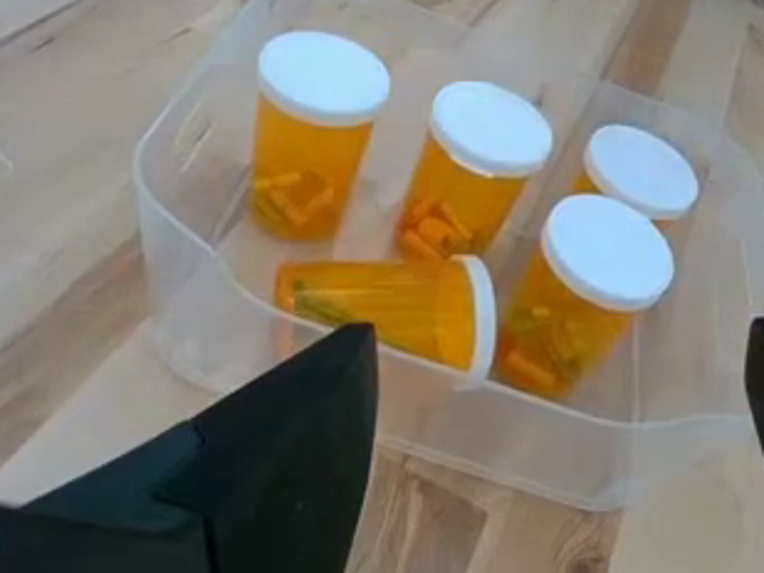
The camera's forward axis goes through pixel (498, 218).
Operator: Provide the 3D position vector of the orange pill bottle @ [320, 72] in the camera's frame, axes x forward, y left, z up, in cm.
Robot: (27.3, 6.1, 4.9)
